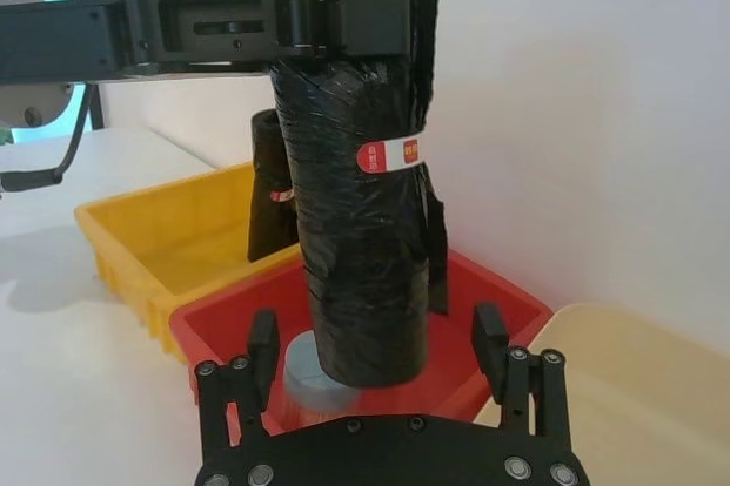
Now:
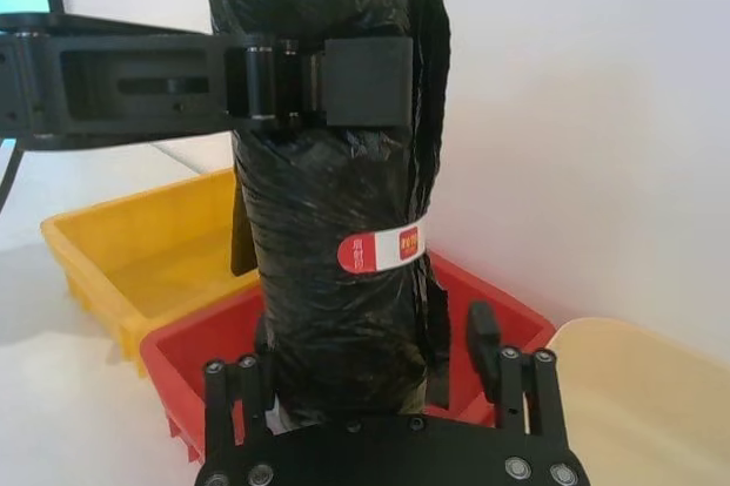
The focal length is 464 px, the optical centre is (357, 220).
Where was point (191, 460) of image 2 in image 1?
hidden
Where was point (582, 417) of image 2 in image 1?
[577, 397]
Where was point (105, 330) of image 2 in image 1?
[132, 309]
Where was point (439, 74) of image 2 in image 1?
moved
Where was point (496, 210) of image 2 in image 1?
[499, 202]
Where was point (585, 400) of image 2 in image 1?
[581, 382]
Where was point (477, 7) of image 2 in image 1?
[482, 11]
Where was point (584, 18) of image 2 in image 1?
[581, 22]
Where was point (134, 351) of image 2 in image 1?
[161, 326]
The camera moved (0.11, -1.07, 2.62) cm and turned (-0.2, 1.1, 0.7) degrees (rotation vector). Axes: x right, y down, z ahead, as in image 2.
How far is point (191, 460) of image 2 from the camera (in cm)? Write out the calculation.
In image 1: hidden, so can't triangulate
Estimated depth ≈ 29.3 cm
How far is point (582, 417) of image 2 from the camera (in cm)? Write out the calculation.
In image 1: (577, 397)
Lens distortion: small
With the camera's turn undone = (577, 397) rotated by (0.2, -1.1, -0.7) degrees = (568, 391)
Shift in y = 391 - 417 = -26 px
Pixels from centre = 391 - 220 = 171 px
Depth = (focal length × move down - pixels from centre × move ahead) / shift = (464 × (-1.07) - 171 × 2.62) / (-26) = (-496.48 - 448.02) / (-26) = -944.5 / (-26) = 36.3 cm
